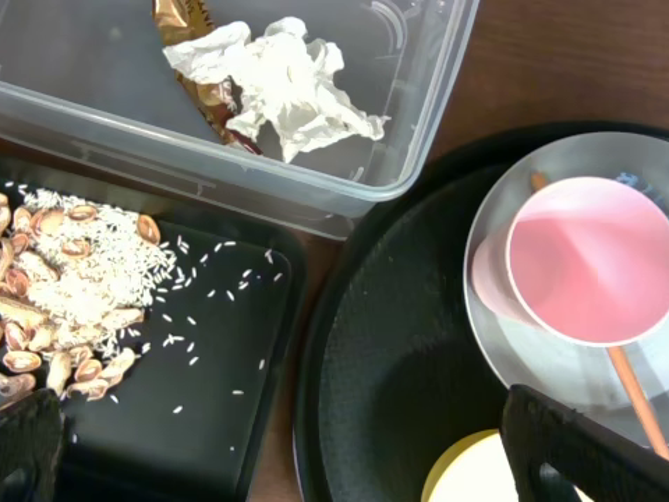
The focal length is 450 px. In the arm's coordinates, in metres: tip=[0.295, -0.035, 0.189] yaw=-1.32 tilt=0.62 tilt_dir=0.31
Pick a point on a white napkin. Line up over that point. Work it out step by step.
White napkin: at (280, 69)
Where the gripper would land: (297, 357)
Offset right in the image ≈ -0.009 m
Offset up in the image ≈ 0.170 m
Image right, in the arm's axes = (cos(yaw), sin(yaw)) = (cos(-1.32), sin(-1.32)) = (0.248, -0.969)
Image up, in the arm's axes = (-sin(yaw), cos(yaw)) = (0.969, 0.248)
Move = offset right × image right + offset up × image up = -0.009 × (0.248, -0.969) + 0.170 × (0.969, 0.248) = (0.162, 0.051) m
New position = tip + move = (0.295, -0.035) + (0.162, 0.051) = (0.457, 0.016) m
Length of the move = √(0.162² + 0.051²) = 0.170 m
Lined up to begin with (within 0.02 m)? 0.170 ≥ 0.02, so no
